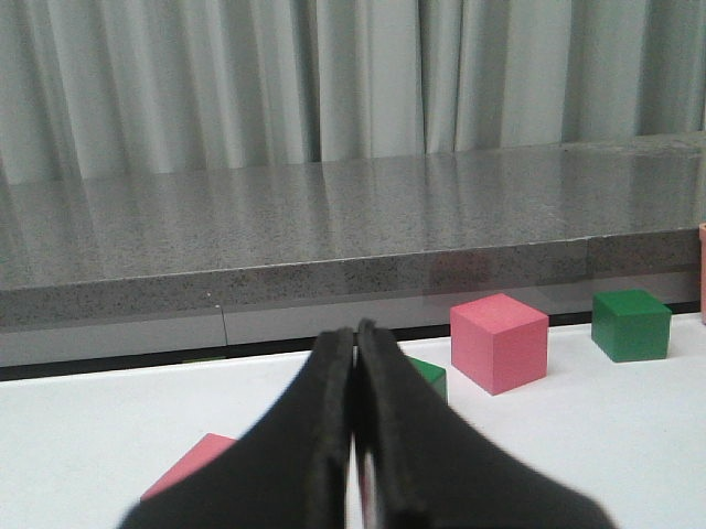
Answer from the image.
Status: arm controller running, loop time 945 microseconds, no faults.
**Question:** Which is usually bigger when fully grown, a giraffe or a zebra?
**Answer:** A fully grown giraffe is usually bigger than a zebra.

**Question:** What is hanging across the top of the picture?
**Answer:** It is a pale grey curtain with vertical folds.

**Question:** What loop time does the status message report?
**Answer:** The reported loop time is 945 microseconds.

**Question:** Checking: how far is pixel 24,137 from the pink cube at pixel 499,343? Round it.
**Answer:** 42 inches

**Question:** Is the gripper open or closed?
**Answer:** The gripper looks closed, with its dark fingers together.

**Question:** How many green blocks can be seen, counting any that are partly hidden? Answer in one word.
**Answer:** Two

